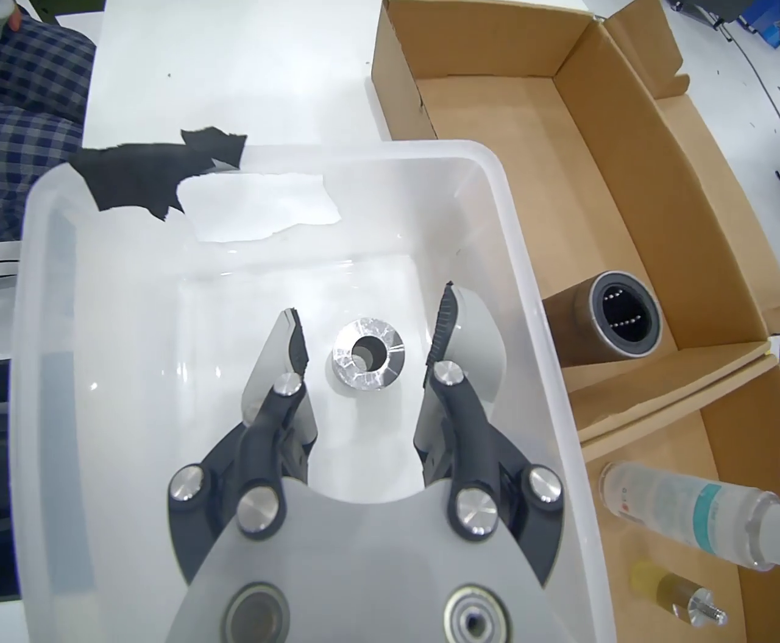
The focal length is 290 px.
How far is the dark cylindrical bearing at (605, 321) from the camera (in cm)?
15.8
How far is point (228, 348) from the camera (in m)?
0.188
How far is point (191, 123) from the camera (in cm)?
22.7
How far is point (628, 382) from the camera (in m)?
0.198
